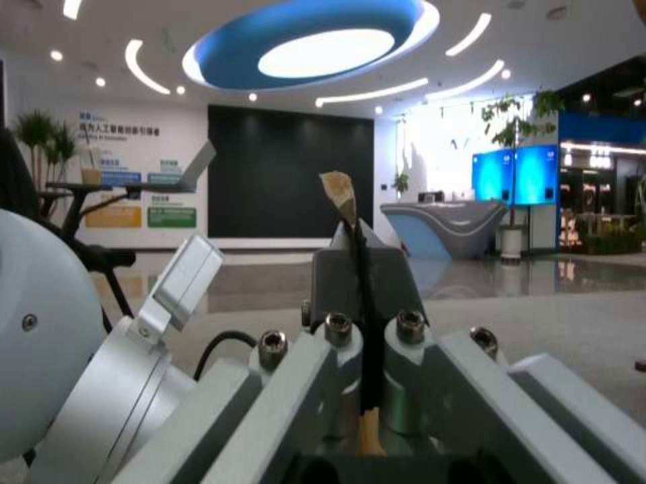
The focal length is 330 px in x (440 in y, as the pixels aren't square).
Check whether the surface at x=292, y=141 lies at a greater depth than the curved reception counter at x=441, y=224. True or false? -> true
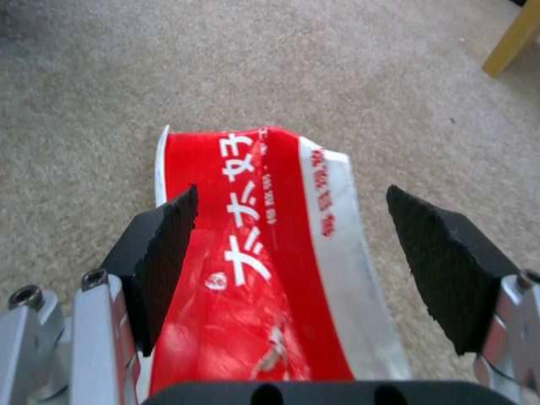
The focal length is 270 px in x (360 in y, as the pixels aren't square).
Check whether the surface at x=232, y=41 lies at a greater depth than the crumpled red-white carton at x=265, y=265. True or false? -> true
